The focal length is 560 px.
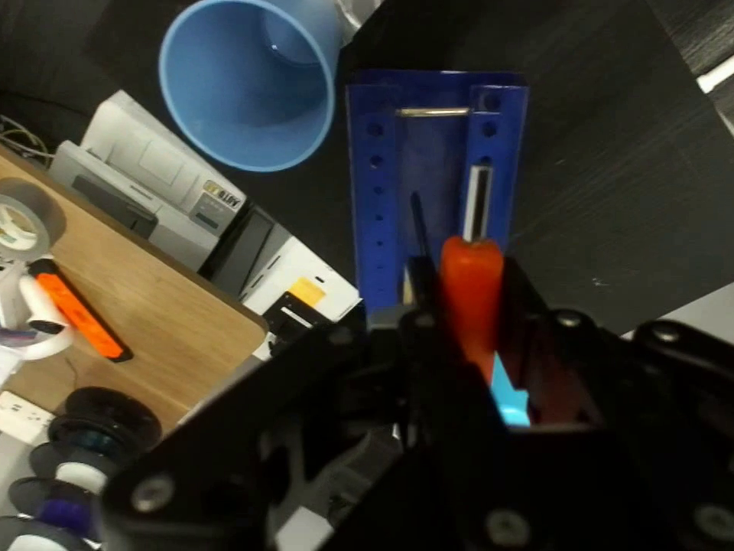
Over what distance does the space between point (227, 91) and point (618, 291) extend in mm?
351

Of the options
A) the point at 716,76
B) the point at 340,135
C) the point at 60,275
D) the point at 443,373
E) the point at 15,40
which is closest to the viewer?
the point at 443,373

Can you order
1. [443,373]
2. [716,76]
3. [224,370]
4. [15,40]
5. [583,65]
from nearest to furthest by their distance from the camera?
[443,373] → [583,65] → [224,370] → [716,76] → [15,40]

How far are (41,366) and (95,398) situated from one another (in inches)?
4.33

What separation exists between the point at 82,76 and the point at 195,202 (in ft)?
1.61

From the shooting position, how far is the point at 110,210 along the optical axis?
1.25 meters

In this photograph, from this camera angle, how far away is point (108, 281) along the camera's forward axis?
0.89 metres

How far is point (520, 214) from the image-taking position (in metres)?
0.44

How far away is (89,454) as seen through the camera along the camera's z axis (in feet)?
3.33

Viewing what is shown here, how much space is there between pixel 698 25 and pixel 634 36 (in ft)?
3.28

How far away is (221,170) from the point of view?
45.8 centimetres

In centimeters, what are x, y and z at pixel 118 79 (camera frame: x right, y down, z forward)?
(-18.5, -14.6, 41.6)

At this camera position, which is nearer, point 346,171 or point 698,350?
point 698,350

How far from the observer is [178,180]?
48.96 inches

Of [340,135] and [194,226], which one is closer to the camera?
[340,135]

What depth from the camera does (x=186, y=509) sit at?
0.08 metres

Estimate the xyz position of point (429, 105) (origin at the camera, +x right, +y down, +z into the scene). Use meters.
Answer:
(0.041, -0.111, 0.363)

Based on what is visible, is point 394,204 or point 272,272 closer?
point 394,204

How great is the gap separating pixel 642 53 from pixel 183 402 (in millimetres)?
955

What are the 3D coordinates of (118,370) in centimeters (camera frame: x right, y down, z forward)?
(-45.0, 17.3, 102.3)

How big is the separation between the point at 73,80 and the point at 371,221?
1362 millimetres

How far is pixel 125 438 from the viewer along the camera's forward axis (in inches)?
41.46

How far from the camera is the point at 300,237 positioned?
494mm
